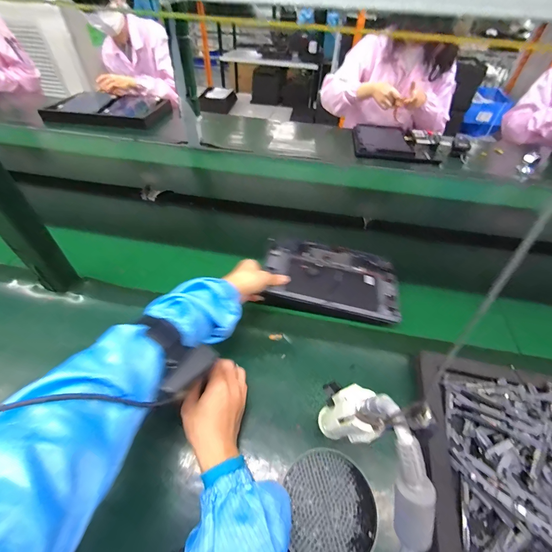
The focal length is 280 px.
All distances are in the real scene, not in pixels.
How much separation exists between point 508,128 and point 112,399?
5.362 ft

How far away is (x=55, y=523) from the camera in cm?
20.1

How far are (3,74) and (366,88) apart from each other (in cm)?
171.2

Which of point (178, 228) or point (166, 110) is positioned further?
point (166, 110)

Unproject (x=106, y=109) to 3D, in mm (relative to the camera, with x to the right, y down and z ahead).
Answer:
(-712, -703, 1180)

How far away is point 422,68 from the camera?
1.115 m

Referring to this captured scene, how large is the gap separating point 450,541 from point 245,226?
691 mm

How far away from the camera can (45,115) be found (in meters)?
1.101

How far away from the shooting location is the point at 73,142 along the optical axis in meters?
1.107

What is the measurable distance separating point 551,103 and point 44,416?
1716mm

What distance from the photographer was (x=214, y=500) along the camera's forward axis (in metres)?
0.289

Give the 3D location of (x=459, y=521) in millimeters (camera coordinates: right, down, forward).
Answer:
(212, 284, 324)

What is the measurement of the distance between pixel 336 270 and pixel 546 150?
1187 mm

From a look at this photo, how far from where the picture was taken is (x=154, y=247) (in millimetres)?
655

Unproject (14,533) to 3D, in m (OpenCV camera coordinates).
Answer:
(-0.160, 0.157, 0.171)

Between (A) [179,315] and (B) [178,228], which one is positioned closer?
(A) [179,315]

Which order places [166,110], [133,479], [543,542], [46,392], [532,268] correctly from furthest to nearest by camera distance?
[166,110] > [532,268] > [133,479] > [543,542] > [46,392]

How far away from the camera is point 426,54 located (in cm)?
108.6

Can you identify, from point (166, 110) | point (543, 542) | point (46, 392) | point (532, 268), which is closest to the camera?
point (46, 392)

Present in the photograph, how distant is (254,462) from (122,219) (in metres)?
0.738

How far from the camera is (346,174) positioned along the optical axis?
99.0 cm

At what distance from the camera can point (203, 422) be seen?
1.095 ft

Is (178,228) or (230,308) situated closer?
(230,308)
